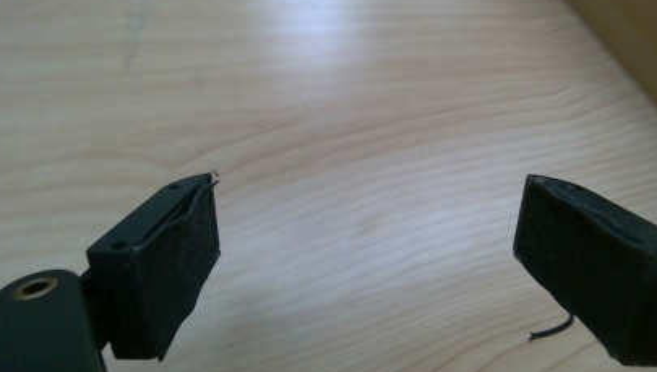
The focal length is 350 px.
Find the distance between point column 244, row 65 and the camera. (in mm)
about 193 millimetres

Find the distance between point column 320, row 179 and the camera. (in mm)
about 162 millimetres

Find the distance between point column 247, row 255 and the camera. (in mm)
about 143 millimetres

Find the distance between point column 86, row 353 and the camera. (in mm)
about 47 millimetres

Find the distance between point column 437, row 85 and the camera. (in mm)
about 199 millimetres

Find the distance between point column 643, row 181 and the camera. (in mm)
about 178 millimetres

